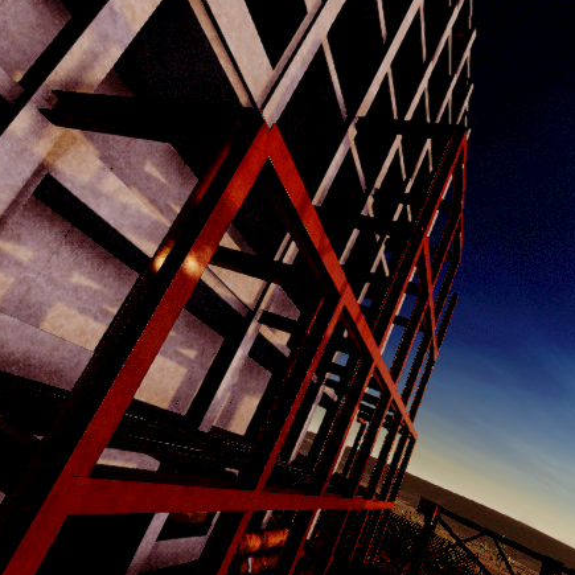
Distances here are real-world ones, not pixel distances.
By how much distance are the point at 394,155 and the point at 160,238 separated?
1601 centimetres

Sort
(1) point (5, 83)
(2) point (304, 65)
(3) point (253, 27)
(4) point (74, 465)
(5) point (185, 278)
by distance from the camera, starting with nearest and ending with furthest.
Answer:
1. (4) point (74, 465)
2. (5) point (185, 278)
3. (1) point (5, 83)
4. (3) point (253, 27)
5. (2) point (304, 65)

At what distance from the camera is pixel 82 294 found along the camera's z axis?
41.2ft

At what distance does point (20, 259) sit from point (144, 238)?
13.9ft

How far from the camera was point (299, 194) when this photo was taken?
5647mm

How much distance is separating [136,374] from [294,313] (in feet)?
68.0

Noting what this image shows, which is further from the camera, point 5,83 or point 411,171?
point 411,171

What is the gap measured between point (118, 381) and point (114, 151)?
10280 millimetres

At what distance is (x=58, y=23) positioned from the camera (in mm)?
10319

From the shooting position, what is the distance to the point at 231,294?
1217cm

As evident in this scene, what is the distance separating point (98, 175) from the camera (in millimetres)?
7635

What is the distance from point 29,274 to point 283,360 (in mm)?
8883

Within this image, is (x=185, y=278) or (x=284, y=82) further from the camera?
(x=284, y=82)

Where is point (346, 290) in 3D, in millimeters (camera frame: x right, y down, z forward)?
(1150, 68, 8079)

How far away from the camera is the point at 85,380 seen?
3.92 meters

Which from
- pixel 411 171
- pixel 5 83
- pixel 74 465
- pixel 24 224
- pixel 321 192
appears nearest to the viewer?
pixel 74 465

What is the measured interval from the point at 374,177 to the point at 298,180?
564 inches

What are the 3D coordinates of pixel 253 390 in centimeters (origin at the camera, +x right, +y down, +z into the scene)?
(-183, 561, 2272)

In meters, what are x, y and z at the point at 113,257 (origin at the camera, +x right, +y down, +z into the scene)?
(-5.27, -0.89, 13.12)

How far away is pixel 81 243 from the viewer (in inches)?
478

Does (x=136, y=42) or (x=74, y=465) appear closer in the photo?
(x=74, y=465)

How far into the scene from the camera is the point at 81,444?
3.60 metres

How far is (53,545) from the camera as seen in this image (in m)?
10.9
